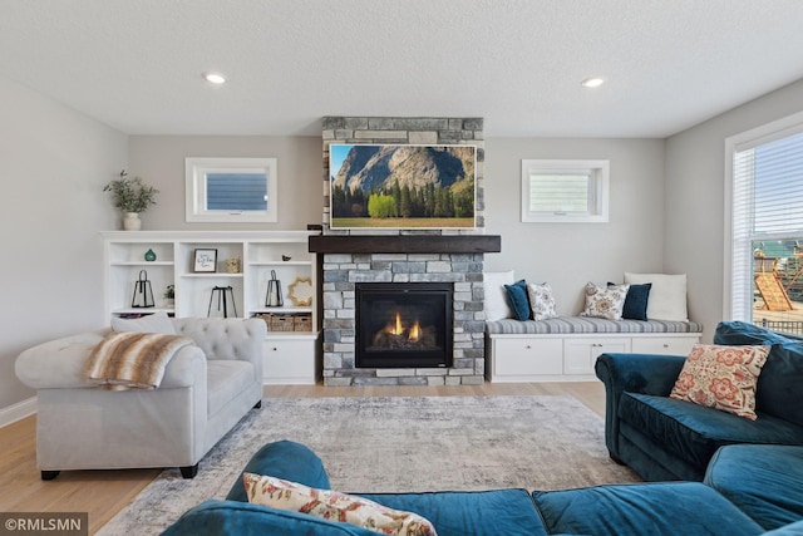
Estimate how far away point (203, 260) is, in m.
4.22
